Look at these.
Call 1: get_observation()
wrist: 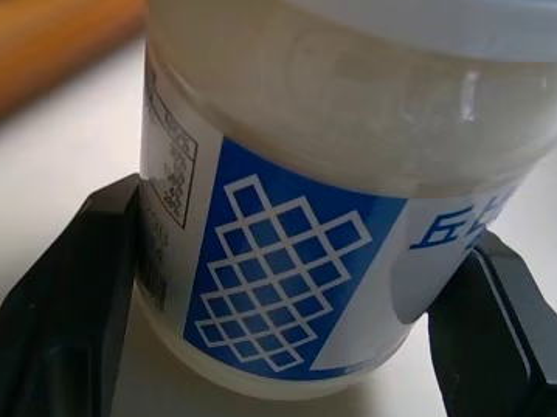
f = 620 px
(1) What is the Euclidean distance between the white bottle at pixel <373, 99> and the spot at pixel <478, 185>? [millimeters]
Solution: 17 millimeters
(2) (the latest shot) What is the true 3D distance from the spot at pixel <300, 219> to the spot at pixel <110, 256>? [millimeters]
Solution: 28 millimeters
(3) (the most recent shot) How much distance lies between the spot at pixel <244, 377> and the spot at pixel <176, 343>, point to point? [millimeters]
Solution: 12 millimeters
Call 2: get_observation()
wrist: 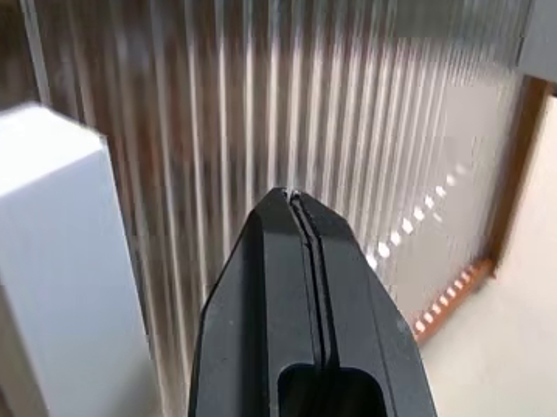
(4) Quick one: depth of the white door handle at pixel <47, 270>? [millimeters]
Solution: 78 millimeters
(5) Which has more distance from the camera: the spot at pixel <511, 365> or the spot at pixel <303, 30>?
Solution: the spot at pixel <511, 365>
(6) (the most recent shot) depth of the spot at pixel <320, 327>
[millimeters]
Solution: 75 millimeters
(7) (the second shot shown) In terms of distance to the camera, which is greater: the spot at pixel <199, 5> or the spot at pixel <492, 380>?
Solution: the spot at pixel <492, 380>
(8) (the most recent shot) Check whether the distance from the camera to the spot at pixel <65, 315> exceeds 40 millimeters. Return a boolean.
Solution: true
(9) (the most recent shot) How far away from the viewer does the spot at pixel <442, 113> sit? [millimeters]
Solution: 219 millimeters
